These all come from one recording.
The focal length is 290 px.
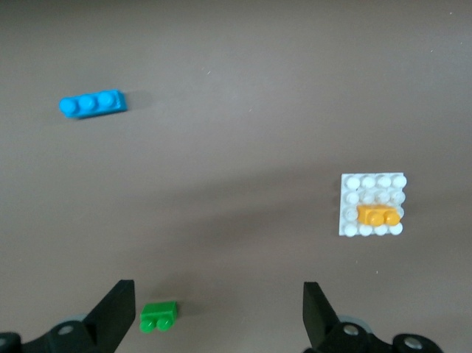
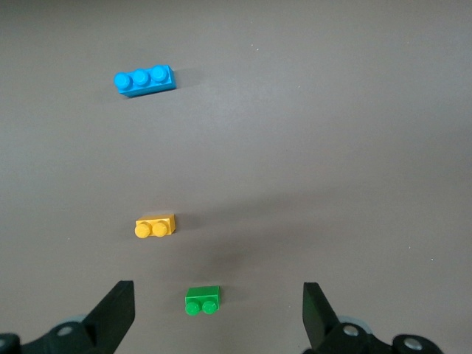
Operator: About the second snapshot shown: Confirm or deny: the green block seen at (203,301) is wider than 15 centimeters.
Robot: Nope
